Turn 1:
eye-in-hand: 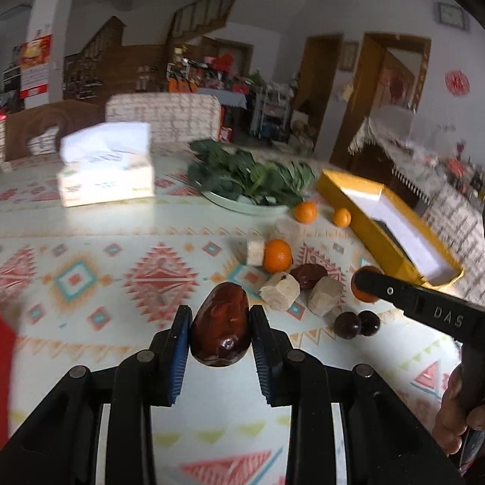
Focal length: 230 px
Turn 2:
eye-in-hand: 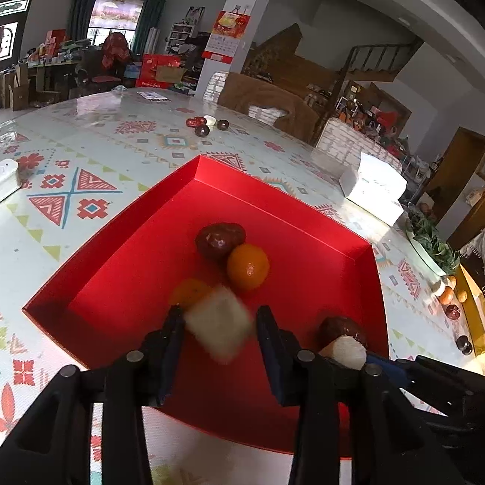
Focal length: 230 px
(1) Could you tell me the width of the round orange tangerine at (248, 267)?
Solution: About 3.2 centimeters.
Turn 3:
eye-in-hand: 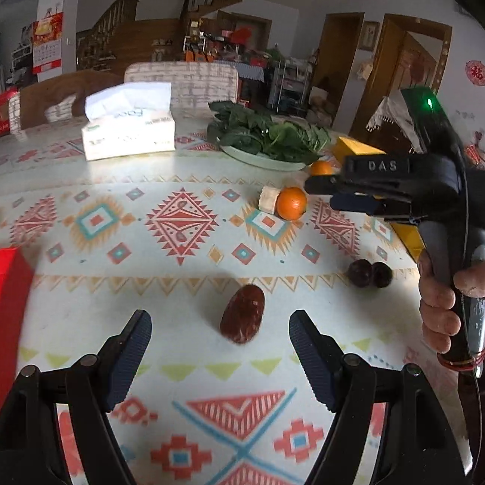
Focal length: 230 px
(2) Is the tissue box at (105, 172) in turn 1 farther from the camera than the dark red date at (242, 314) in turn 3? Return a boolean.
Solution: True
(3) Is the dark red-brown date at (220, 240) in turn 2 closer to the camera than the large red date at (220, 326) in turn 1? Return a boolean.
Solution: False
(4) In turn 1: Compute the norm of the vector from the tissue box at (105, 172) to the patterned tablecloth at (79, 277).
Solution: About 14.8 centimeters.
